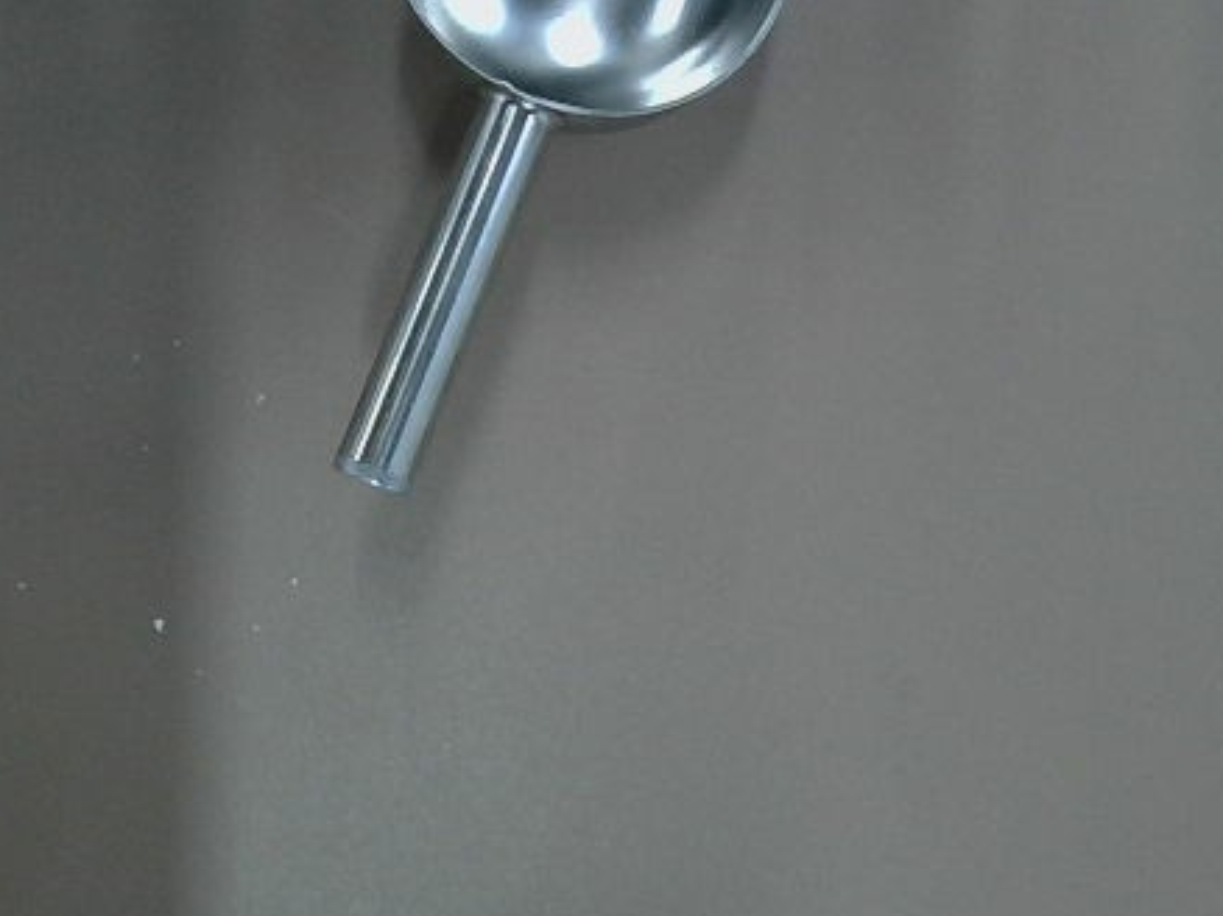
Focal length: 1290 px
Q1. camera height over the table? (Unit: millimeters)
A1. 348 mm

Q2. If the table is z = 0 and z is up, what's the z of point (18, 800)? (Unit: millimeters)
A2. 0 mm

